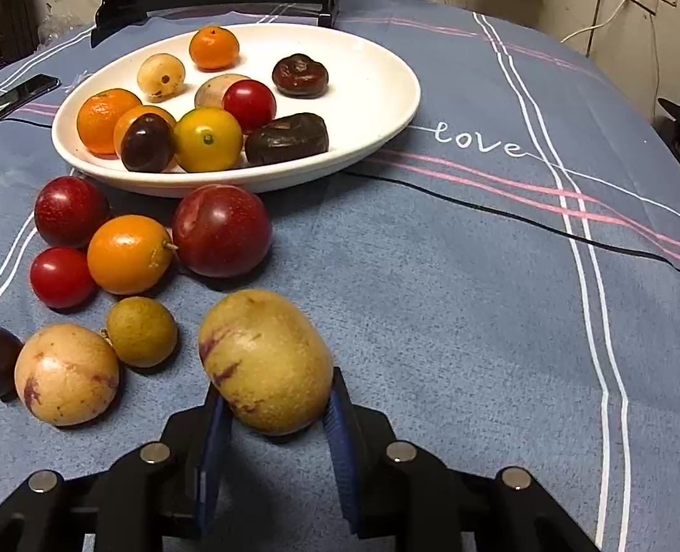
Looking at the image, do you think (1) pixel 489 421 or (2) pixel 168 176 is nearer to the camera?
(1) pixel 489 421

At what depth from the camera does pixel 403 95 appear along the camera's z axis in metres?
0.23

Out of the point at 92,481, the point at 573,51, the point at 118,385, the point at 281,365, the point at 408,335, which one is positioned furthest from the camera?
the point at 573,51

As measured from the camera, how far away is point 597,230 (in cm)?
19.6

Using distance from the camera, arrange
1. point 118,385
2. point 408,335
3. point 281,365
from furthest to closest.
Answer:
1. point 408,335
2. point 118,385
3. point 281,365

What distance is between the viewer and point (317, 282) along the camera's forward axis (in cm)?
16.2

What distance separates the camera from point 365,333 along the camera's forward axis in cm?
14.9

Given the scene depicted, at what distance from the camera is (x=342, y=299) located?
15.7 centimetres

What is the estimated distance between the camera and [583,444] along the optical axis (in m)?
0.12

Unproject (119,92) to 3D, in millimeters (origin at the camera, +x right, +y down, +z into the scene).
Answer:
(-131, -115, 190)

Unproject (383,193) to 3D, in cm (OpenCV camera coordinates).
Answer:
(2.4, -4.3, 20.0)

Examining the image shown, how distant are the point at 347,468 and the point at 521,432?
0.271 ft

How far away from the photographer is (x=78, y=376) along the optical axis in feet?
0.33

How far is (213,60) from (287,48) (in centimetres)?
6.8

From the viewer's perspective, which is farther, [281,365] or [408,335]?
[408,335]

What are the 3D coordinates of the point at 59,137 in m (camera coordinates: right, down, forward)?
(-0.168, -0.087, 0.179)

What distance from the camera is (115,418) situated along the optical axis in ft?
0.38

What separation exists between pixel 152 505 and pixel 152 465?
0.01m

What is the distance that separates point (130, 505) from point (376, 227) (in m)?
0.16

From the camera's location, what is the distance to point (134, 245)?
136mm

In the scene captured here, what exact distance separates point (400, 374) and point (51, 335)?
4.98 inches

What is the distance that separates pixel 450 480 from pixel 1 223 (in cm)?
26.3

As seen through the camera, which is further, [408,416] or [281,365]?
[408,416]
